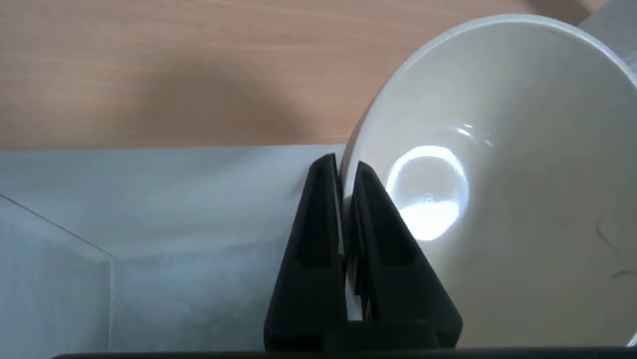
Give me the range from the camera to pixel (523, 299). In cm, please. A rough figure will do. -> 16 centimeters
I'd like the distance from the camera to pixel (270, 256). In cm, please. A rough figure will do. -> 99 centimeters
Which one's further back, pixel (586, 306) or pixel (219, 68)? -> pixel (219, 68)
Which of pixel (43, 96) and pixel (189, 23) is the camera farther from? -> pixel (189, 23)
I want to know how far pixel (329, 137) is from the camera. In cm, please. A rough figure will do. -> 27 centimeters
